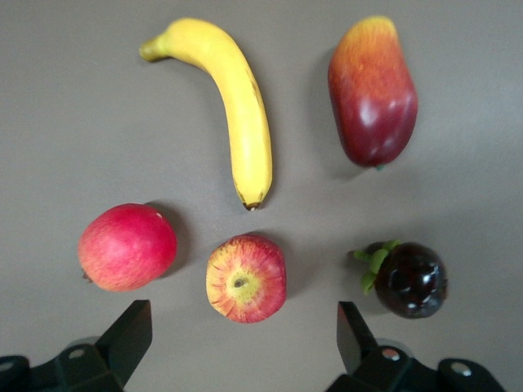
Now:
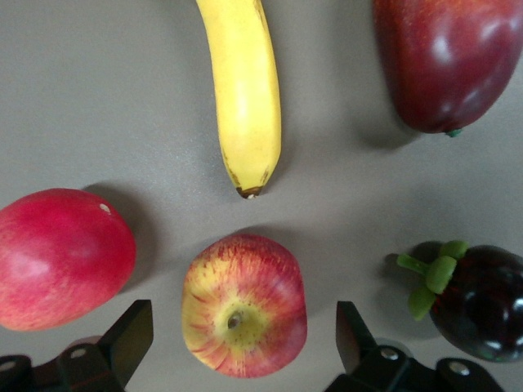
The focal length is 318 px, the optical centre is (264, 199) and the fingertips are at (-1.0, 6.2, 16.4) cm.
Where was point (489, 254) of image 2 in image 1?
[410, 247]
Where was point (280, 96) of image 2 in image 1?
[271, 144]
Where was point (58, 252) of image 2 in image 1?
[135, 239]
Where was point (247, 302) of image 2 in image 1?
[247, 271]
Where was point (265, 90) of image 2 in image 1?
[261, 140]
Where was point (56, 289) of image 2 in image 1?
[133, 261]
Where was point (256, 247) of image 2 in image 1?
[253, 239]
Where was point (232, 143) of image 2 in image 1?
[240, 174]
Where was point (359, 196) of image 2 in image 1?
[327, 210]
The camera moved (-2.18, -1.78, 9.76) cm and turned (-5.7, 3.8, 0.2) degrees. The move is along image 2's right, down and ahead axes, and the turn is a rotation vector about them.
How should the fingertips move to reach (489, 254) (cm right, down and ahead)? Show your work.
Match in image 1: (410, 247)
Lens distortion: small
With the camera's turn undone = (410, 247) rotated by (5.7, -3.8, -0.2) degrees = (384, 214)
Shift in x = 384 - 489 = -105 px
Pixels from centre = 384 - 264 = 120 px
Depth = (focal length · move right - pixels from centre · move ahead) / shift = (318 · (-2.18) - 120 · 9.76) / (-105) = (-693.24 - 1171.2) / (-105) = -1864.44 / (-105) = 17.8 cm
Right of the camera ≈ 12.8 cm
Down from the camera ≈ 3.1 cm
Offset = (right, down, depth) - fingertips = (12.8, 3.1, 17.8) - (-1.0, 6.2, 16.4) = (13.8, -3.1, 1.4) cm
If I closed now, would that point be between the fingertips? no
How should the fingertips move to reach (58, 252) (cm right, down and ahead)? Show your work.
Match in image 1: (135, 239)
Lens distortion: small
With the camera's turn undone = (135, 239) rotated by (5.7, -3.8, -0.2) degrees = (111, 208)
Shift in x = 111 - 58 = 53 px
Pixels from centre = 111 - 264 = -153 px
Depth = (focal length · move right - pixels from centre · move ahead) / shift = (318 · (-2.18) - (-153) · 9.76) / 53 = (-693.24 - (-1493.28)) / 53 = 800.04 / 53 = 15.1 cm
Right of the camera = (x - centre x) · depth / focal length = (58 - 264) · 15.1 / 318 = -9.8 cm
Down from the camera = (y - centre y) · depth / focal length = (252 - 199) · 15.1 / 318 = 2.5 cm
Offset = (right, down, depth) - fingertips = (-9.8, 2.5, 15.1) - (-1.0, 6.2, 16.4) = (-8.8, -3.7, -1.3) cm
If I closed now, would that point be between the fingertips? no
